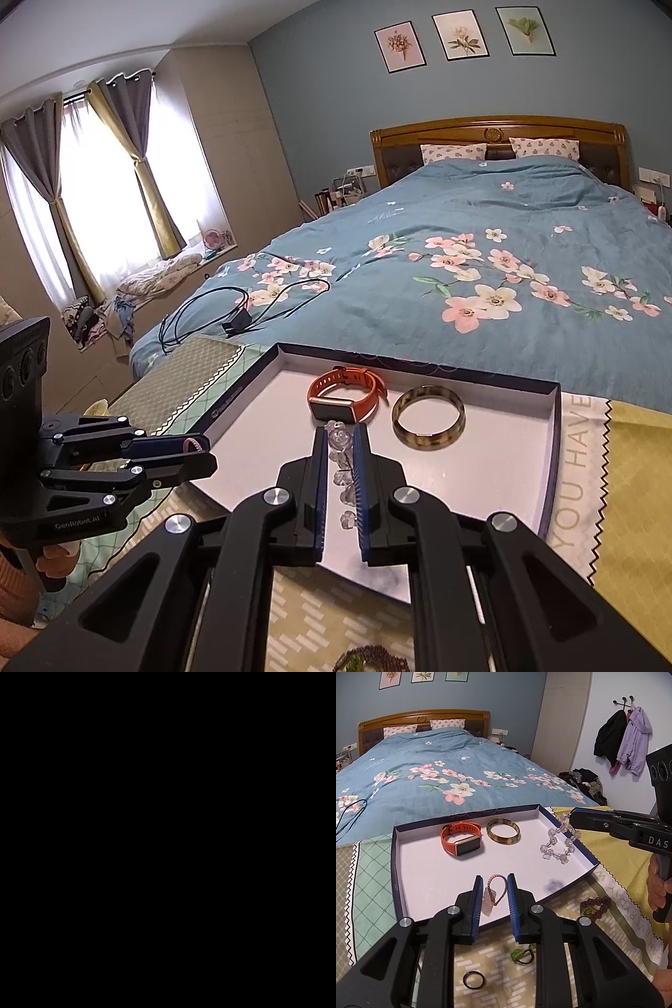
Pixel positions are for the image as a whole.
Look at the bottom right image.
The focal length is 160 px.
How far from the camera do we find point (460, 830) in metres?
0.271

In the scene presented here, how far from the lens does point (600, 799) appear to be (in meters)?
1.439

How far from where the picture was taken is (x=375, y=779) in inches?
21.40

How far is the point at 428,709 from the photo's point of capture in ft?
4.395

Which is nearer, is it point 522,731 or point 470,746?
point 470,746

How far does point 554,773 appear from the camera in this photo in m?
2.122

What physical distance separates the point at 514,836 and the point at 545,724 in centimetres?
253.6

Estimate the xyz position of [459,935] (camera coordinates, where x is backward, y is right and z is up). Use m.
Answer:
(-0.064, -0.021, -0.046)

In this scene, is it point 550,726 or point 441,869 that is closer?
point 441,869

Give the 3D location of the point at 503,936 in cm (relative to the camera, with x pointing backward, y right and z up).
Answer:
(-16.0, 0.1, -11.2)

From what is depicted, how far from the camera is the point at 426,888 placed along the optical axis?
184 mm

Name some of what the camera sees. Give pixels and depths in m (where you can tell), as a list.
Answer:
- shallow white-lined tray [420,871]: 0.201 m
- pink bead bracelet [496,891]
- bangle [503,831]
- clear crystal bracelet [559,843]
- orange watch [461,838]

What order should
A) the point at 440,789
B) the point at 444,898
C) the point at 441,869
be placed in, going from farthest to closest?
the point at 440,789 > the point at 441,869 > the point at 444,898

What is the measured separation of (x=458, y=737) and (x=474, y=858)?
5.511ft

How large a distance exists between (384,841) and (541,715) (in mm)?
2790

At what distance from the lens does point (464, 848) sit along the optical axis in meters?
0.232

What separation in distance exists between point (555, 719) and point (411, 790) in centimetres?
233.7

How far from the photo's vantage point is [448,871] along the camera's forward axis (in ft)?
0.693
